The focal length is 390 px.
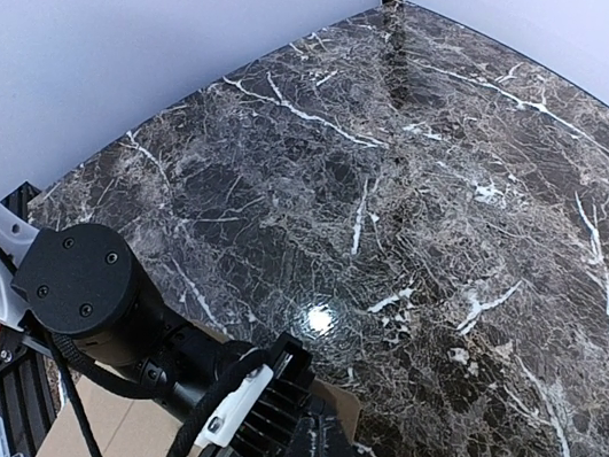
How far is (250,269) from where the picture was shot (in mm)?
347

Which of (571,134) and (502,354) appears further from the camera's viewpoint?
(571,134)

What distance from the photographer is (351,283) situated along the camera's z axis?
320mm

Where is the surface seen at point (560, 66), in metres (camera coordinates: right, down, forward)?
(0.356, -0.230, 0.438)

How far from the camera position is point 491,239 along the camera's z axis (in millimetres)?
314

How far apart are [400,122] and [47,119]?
1.621 ft

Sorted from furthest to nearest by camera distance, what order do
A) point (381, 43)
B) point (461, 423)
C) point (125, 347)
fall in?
point (381, 43), point (461, 423), point (125, 347)

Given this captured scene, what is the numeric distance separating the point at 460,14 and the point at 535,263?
463 mm

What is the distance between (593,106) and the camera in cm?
38.1

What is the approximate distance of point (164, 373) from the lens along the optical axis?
0.193 m

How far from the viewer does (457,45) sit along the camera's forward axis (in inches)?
19.44

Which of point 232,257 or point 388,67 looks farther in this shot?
point 388,67

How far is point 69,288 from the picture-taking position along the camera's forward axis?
0.155 m

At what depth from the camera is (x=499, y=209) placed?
0.329 m

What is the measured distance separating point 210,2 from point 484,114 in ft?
1.373

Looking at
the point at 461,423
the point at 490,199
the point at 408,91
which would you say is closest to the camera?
the point at 461,423

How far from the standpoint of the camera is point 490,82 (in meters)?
0.435

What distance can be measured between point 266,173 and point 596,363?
358 millimetres

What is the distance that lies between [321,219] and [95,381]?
246mm

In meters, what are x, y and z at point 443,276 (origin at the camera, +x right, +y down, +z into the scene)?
(0.113, 0.039, 0.306)

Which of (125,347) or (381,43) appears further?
(381,43)

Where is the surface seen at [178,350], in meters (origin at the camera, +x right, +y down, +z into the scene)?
(-0.071, 0.068, 0.206)

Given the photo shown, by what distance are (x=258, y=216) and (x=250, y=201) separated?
0.074 ft
